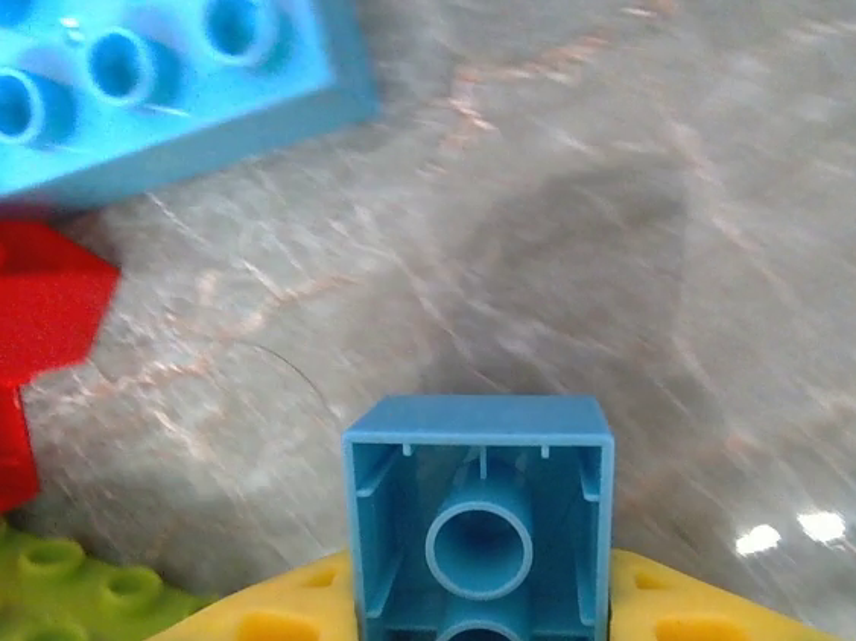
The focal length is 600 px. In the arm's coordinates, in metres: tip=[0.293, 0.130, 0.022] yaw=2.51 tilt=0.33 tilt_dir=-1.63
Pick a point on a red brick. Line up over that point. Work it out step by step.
Red brick: at (38, 319)
Going straight down, the gripper lands at: (495, 582)
Gap right in the picture ≈ -0.070 m
Gap up in the picture ≈ 0.041 m
Picture right, in the arm's axes = (cos(yaw), sin(yaw)) = (cos(2.51), sin(2.51)) = (-0.807, 0.590)
Picture up, in the arm's axes = (-sin(yaw), cos(yaw)) = (-0.590, -0.807)
Move = gap right × picture right + gap up × picture up = -0.070 × (-0.807, 0.590) + 0.041 × (-0.590, -0.807) = (0.032, -0.074) m
New position = tip + move = (0.293, 0.130) + (0.032, -0.074) = (0.325, 0.056) m
Distance to move = √(0.032² + (-0.074)²) = 0.081 m
Lined up before the move (within 0.02 m)? 0.081 ≥ 0.02, so no
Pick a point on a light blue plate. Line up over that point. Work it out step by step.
Light blue plate: at (154, 90)
Going straight down, the gripper lands at: (495, 582)
Gap right in the picture ≈ -0.041 m
Gap up in the picture ≈ 0.071 m
Picture right, in the arm's axes = (cos(yaw), sin(yaw)) = (cos(2.51), sin(2.51)) = (-0.807, 0.590)
Picture up, in the arm's axes = (-sin(yaw), cos(yaw)) = (-0.590, -0.807)
Move = gap right × picture right + gap up × picture up = -0.041 × (-0.807, 0.590) + 0.071 × (-0.590, -0.807) = (-0.009, -0.081) m
New position = tip + move = (0.293, 0.130) + (-0.009, -0.081) = (0.284, 0.049) m
Distance to move = √((-0.009)² + (-0.081)²) = 0.081 m
Lined up before the move (within 0.02 m)? 0.081 ≥ 0.02, so no
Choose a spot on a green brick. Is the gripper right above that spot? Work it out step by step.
Green brick: at (61, 638)
Going straight down, the gripper lands at: (495, 582)
Gap right in the picture ≈ -0.067 m
Gap up in the picture ≈ -0.009 m
Picture right, in the arm's axes = (cos(yaw), sin(yaw)) = (cos(2.51), sin(2.51)) = (-0.807, 0.590)
Picture up, in the arm's axes = (-sin(yaw), cos(yaw)) = (-0.590, -0.807)
Move = gap right × picture right + gap up × picture up = -0.067 × (-0.807, 0.590) + (-0.009) × (-0.590, -0.807) = (0.059, -0.032) m
New position = tip + move = (0.293, 0.130) + (0.059, -0.032) = (0.352, 0.098) m
Distance to move = √(0.059² + (-0.032)²) = 0.067 m
Lined up (within 0.02 m)? 0.067 ≥ 0.02, so no
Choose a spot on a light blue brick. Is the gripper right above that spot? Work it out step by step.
Light blue brick: at (481, 532)
Going straight down, the gripper lands at: (495, 582)
Gap right in the picture ≈ -0.001 m
Gap up in the picture ≈ 0.013 m
Picture right, in the arm's axes = (cos(yaw), sin(yaw)) = (cos(2.51), sin(2.51)) = (-0.807, 0.590)
Picture up, in the arm's axes = (-sin(yaw), cos(yaw)) = (-0.590, -0.807)
Move = gap right × picture right + gap up × picture up = -0.001 × (-0.807, 0.590) + 0.013 × (-0.590, -0.807) = (-0.007, -0.011) m
New position = tip + move = (0.293, 0.130) + (-0.007, -0.011) = (0.286, 0.119) m
Distance to move = √((-0.007)² + (-0.011)²) = 0.013 m
Lined up (within 0.02 m)? 0.013 < 0.02, so yes
